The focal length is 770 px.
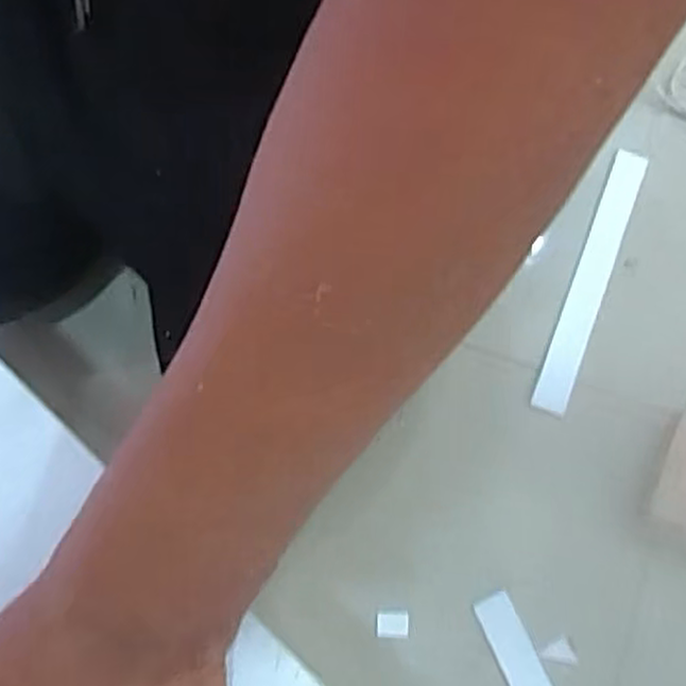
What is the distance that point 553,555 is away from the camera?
0.545 m

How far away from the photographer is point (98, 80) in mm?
429

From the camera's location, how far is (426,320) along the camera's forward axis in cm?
18.4

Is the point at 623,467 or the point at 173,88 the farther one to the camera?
the point at 623,467

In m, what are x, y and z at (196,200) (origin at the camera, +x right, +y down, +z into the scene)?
(-0.083, -0.081, 0.444)

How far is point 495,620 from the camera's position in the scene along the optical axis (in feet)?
1.748

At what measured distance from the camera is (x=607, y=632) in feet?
1.734

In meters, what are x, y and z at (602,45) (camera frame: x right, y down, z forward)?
(0.050, -0.057, 0.150)

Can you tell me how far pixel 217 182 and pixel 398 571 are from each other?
0.980 feet

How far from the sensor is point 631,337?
59.6 centimetres

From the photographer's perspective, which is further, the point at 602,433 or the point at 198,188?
the point at 602,433

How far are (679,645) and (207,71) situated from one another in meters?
0.482

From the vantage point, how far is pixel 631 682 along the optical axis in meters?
0.518

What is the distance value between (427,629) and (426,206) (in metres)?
0.435

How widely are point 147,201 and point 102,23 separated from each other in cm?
9.3

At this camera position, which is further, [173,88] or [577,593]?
[577,593]

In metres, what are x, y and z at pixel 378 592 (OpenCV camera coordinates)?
(0.026, 0.178, 0.542)

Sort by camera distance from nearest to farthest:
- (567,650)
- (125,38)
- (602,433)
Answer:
(125,38) → (567,650) → (602,433)

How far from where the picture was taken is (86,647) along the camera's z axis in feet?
0.717

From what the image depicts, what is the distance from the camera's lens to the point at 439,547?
55.4 centimetres

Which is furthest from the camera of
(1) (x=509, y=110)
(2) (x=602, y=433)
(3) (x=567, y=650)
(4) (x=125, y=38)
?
(2) (x=602, y=433)

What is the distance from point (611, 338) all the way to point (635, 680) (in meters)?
0.249

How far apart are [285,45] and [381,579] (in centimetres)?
35.6
